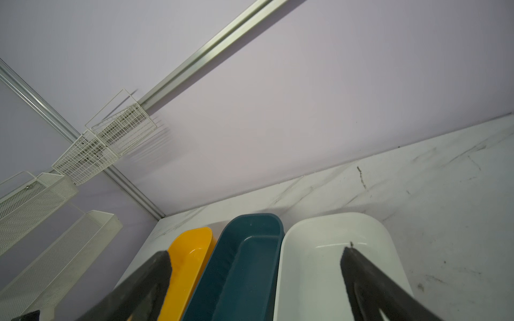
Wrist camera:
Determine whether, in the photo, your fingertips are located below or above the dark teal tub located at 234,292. Above
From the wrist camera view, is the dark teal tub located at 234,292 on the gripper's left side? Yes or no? Yes
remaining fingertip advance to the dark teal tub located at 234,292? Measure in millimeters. 150 millimeters
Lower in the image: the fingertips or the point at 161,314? The point at 161,314
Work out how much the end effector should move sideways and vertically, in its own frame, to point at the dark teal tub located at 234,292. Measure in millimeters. Left 37 millimeters / down 313 millimeters
